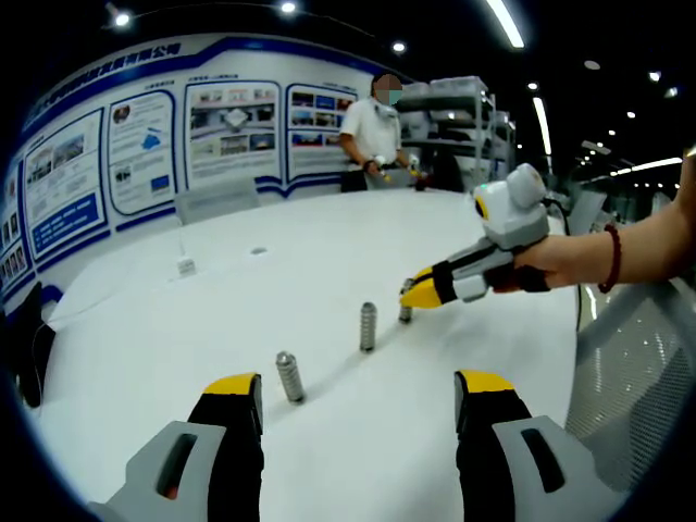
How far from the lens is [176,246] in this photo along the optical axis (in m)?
0.56

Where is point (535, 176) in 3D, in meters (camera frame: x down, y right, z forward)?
(-0.083, 0.167, 0.151)

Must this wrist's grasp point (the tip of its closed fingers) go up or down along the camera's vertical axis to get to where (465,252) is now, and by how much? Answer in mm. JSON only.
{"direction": "up", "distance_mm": 75}

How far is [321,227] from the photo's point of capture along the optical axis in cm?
66.2

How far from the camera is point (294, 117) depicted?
77.28 inches

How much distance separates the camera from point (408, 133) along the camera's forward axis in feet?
8.04

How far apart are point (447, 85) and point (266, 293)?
2.74 m

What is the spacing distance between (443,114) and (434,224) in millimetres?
3578

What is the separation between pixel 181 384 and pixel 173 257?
45.7 centimetres

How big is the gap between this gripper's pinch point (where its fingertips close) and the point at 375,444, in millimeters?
83

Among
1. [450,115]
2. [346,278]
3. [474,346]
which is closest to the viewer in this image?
[474,346]

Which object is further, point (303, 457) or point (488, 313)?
point (488, 313)

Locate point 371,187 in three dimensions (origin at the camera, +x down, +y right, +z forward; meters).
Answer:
(-0.548, 0.121, 1.533)

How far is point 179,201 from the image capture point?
81.1 centimetres

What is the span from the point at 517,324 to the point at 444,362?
0.457ft

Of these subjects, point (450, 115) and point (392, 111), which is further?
point (450, 115)

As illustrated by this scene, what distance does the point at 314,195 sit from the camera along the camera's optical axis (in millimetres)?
2518

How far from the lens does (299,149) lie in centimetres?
215.7

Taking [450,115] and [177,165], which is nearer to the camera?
[177,165]

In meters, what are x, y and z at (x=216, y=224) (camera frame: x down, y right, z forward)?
(-0.162, -0.528, 0.767)

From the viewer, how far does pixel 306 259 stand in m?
0.46

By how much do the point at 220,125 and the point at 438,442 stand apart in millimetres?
2342

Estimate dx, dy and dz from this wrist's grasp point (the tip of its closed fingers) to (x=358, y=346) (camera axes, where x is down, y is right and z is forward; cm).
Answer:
(2.9, 0.1, 12.7)

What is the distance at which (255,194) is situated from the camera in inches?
41.77

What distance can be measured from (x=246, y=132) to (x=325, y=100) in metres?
0.99

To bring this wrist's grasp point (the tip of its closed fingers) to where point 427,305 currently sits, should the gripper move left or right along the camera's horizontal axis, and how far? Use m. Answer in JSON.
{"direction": "right", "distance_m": 0.076}

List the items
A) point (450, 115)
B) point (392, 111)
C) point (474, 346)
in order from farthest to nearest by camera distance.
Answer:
point (450, 115) > point (392, 111) > point (474, 346)
